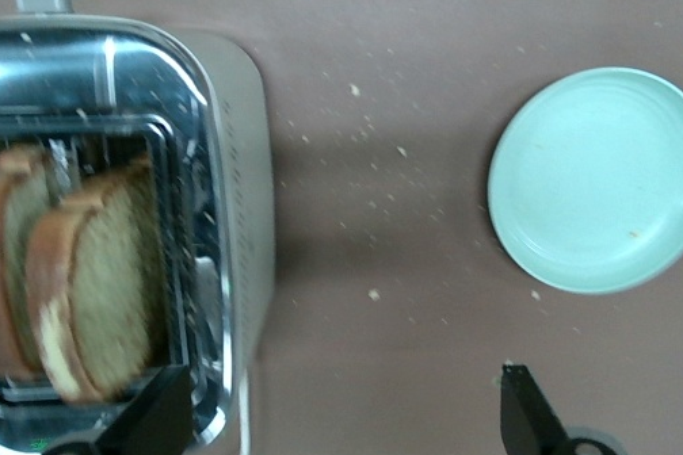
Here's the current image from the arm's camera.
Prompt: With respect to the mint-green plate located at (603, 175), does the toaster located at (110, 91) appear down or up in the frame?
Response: Up.

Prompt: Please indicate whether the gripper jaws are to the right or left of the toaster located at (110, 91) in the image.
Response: Right.

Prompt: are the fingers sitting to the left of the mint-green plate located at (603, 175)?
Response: Yes.

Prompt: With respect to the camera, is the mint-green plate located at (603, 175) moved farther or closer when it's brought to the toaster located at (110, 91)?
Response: Closer.

